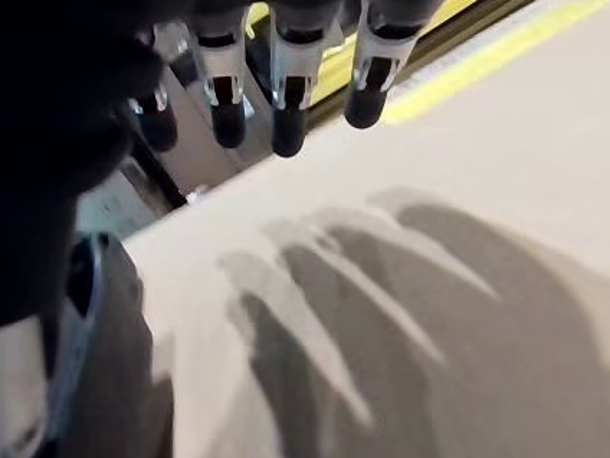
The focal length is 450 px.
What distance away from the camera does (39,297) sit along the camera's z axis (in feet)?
0.188

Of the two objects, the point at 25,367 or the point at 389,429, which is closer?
the point at 25,367

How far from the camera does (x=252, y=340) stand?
0.401ft

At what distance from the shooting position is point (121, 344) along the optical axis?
109 mm

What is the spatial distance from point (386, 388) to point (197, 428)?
0.045 metres

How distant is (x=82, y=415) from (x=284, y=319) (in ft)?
0.185

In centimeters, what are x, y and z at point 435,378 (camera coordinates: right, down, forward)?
(2.3, 2.7, 8.9)

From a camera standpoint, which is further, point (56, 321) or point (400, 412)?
point (400, 412)

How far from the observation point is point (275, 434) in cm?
9.4

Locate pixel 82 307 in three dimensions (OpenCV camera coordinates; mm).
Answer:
(-62, 22, 118)

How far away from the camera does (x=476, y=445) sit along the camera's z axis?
0.250 feet

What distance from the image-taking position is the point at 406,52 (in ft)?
0.387

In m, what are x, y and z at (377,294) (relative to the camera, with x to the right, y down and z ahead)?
(0.017, 0.016, 0.114)

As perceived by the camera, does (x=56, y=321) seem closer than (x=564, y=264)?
Yes

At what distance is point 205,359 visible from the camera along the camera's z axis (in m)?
0.124

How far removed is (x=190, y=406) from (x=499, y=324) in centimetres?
7.2

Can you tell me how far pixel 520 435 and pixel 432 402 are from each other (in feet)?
0.046

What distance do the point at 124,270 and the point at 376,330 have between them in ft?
0.278

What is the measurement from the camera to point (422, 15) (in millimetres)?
99

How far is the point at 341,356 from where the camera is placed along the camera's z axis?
103mm

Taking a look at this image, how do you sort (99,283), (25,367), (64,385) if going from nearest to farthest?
(25,367)
(64,385)
(99,283)

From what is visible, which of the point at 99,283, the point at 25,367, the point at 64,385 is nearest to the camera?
the point at 25,367
